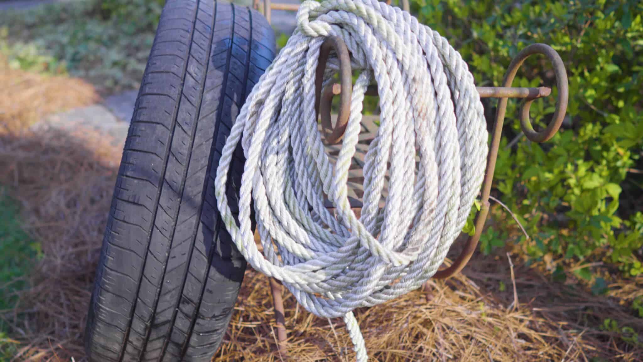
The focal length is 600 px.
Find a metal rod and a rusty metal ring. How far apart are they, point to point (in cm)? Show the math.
Metal rod: pixel (527, 133), depth ≈ 92.9 cm
Rusty metal ring: pixel (329, 91), depth ≈ 86.2 cm
Offset across the image ≈ 31.0 cm
Depth offset = 92.9 - 86.2 = 6.7 cm
Total distance = √(offset across the image² + depth offset²) = √(31.0² + 6.7²) = 31.7 cm
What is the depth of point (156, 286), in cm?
89.8
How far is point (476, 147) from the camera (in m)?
0.84
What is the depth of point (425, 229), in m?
0.85
